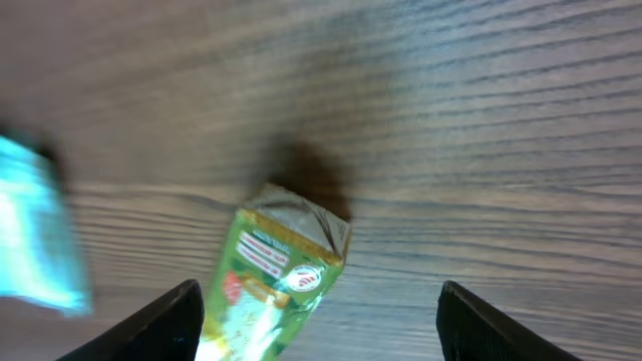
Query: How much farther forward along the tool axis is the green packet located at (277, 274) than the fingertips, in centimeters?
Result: 4.2 centimeters
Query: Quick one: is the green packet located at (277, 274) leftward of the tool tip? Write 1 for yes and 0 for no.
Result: 1
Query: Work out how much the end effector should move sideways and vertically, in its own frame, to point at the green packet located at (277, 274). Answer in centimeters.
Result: 1.8 centimeters to the left and 2.7 centimeters down
